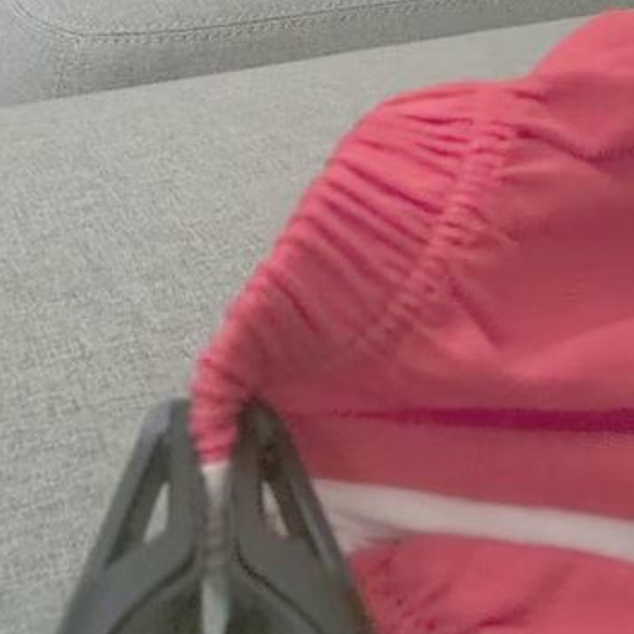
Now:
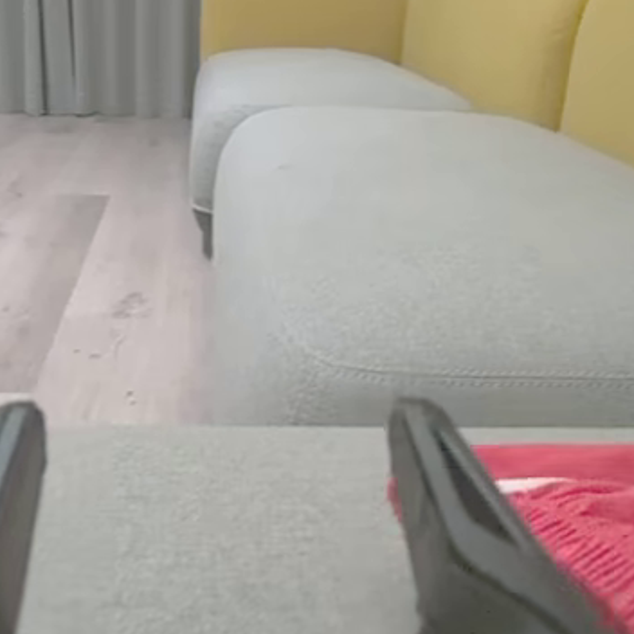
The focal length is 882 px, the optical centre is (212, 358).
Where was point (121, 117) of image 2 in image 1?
out of view
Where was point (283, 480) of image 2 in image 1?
[43, 147]
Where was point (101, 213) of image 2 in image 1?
out of view
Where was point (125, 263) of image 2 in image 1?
out of view
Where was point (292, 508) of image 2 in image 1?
[61, 176]
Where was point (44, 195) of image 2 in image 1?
out of view
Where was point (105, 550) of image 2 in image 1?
out of view
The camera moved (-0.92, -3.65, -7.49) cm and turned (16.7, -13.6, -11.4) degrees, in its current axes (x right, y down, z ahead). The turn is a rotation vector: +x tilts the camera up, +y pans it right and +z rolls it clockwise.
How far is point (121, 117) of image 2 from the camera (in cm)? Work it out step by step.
Match in image 1: out of view, so can't triangulate
Estimated depth ~ 352.8 cm
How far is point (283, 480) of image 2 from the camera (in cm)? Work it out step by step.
Match in image 1: (43, 147)
Lens distortion: small
Corrected for the turn = (43, 147) rotated by (-16.7, 13.6, 11.4) degrees = (274, 401)
Parallax in y = 401 - 480 = -79 px
Pixels from centre = 401 - 358 = 43 px
Depth = (focal length * move down - pixels from centre * move ahead) / parallax = (882 * (-3.65) - 43 * (-7.49)) / (-79) = (-3219.3 - (-322.07)) / (-79) = -2897.23 / (-79) = 36.7 cm
